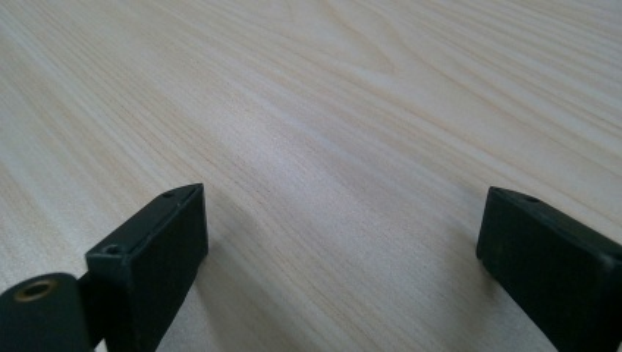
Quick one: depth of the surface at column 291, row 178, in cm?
11.3 centimeters
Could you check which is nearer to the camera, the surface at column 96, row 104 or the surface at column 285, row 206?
the surface at column 285, row 206
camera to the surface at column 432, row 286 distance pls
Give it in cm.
9.5 centimeters
